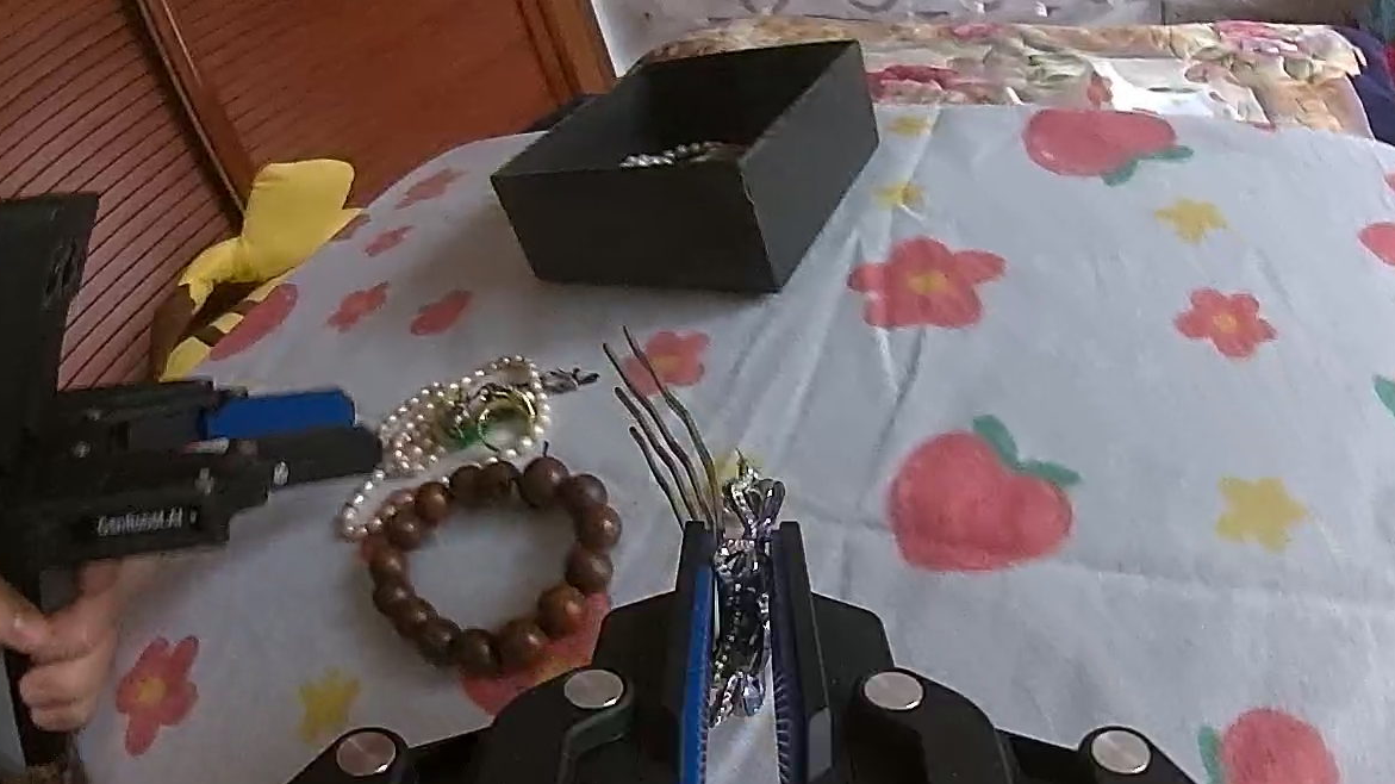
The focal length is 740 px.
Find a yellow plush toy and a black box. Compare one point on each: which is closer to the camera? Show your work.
Yellow plush toy: pixel (298, 209), depth: about 66.5 cm
Black box: pixel (728, 225), depth: about 25.5 cm
Depths: 25.5 < 66.5
Closer to the camera: black box
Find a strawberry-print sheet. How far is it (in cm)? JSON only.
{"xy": [1184, 429], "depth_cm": 17.9}
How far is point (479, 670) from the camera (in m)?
0.173
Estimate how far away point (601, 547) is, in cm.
19.5
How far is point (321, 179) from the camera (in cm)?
67.5
